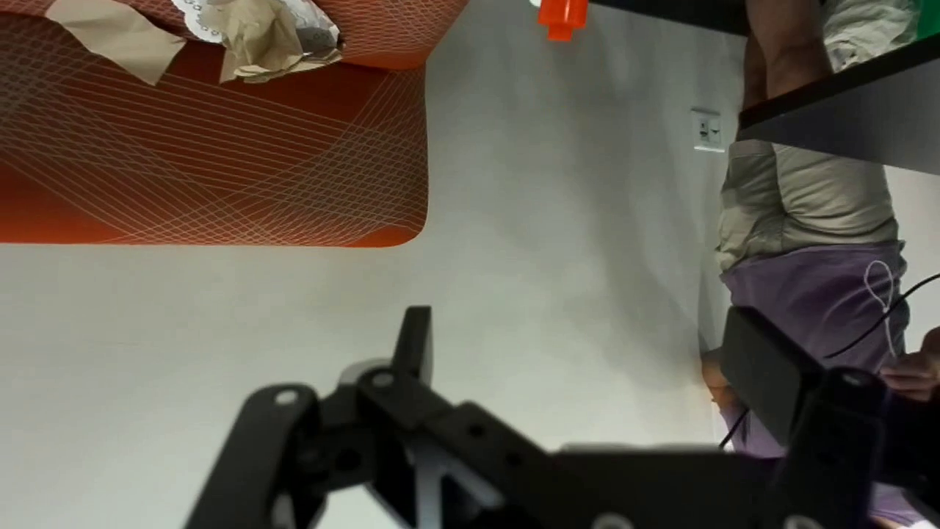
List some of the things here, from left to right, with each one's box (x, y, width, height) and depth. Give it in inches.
1. orange patterned sofa: [0, 0, 467, 246]; 39.9 in
2. brown paper piece: [46, 0, 140, 85]; 33.9 in
3. crumpled brown paper: [200, 0, 141, 82]; 33.0 in
4. white electrical outlet: [692, 109, 34, 43]; 62.5 in

